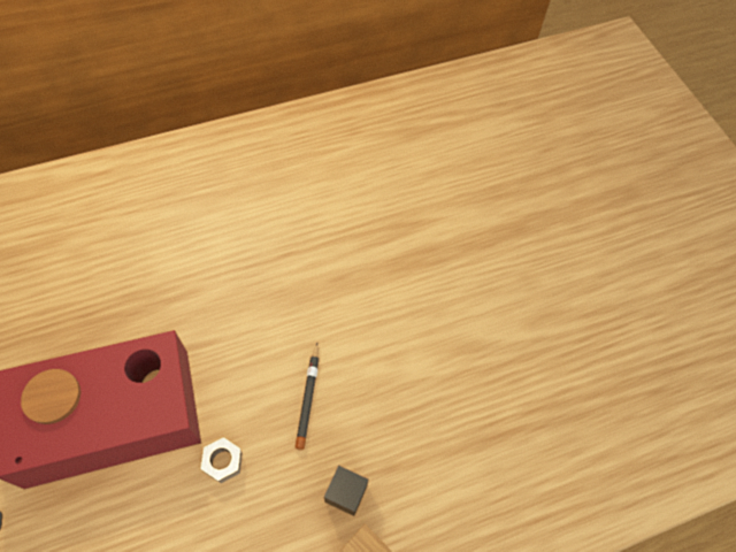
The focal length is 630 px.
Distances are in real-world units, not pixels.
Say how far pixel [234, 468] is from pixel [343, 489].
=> Roughly 0.100 metres
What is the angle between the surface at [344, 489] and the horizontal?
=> Roughly 0°
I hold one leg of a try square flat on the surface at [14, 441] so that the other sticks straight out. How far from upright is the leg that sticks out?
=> Roughly 0°
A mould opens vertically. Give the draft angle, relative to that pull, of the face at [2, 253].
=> Roughly 90°
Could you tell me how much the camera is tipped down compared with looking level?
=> Roughly 61°
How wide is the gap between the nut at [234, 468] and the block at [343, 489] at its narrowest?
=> Roughly 0.081 metres
